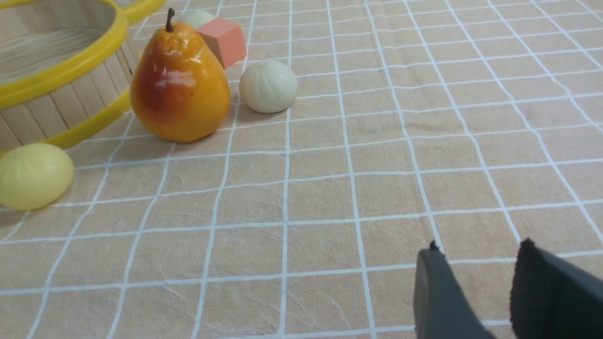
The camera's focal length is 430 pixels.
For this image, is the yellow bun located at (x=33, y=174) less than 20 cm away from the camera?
No.

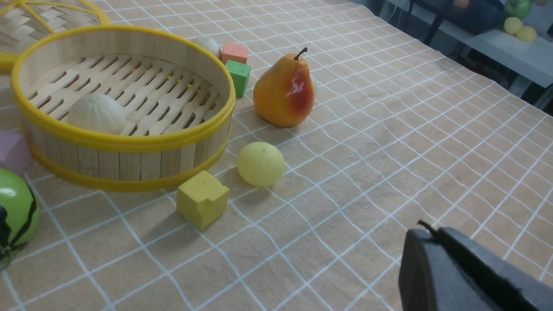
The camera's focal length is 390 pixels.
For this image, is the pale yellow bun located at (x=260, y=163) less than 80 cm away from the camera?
Yes.

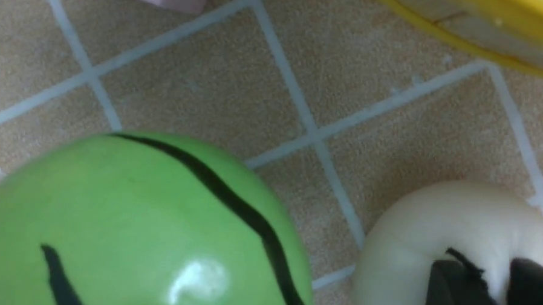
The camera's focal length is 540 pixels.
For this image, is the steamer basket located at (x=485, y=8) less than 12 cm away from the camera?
Yes.

